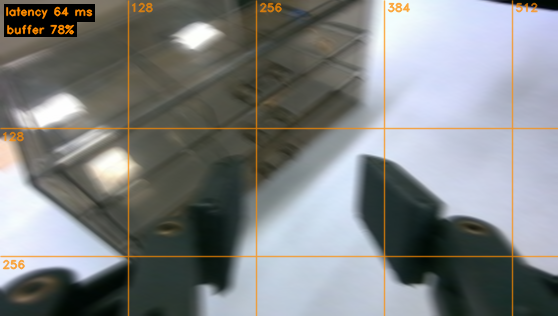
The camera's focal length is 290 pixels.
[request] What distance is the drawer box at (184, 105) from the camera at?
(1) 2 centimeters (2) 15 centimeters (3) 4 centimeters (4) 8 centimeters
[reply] 2
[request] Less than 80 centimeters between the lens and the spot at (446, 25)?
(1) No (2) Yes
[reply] 2
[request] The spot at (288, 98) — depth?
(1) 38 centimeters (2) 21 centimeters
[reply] 2
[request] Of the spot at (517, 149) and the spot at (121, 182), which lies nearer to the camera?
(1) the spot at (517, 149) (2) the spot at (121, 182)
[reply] 2
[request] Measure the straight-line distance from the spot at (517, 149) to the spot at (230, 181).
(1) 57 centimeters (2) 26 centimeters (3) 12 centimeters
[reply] 2
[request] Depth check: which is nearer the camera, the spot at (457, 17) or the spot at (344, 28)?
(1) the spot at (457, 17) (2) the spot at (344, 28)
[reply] 2
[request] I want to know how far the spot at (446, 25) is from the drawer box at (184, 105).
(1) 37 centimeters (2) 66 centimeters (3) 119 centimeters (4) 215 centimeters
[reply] 1
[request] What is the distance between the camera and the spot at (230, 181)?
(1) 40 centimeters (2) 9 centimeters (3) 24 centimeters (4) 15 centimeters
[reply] 2
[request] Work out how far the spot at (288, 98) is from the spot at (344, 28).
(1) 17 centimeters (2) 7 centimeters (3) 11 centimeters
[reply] 2
